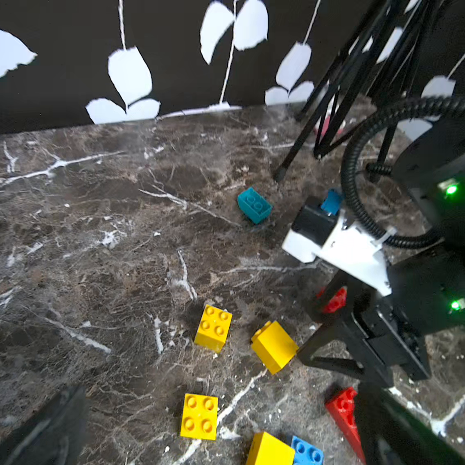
### Discarding the one that sits lower in the picture, which of the tall yellow lego brick @ (276, 348) or the blue brick @ (309, 457) is kept?
The tall yellow lego brick

### Using top-left origin pixel coordinates, which of the blue brick @ (309, 457) or the tall yellow lego brick @ (276, 348) has the maximum vertical coordinate?
The blue brick

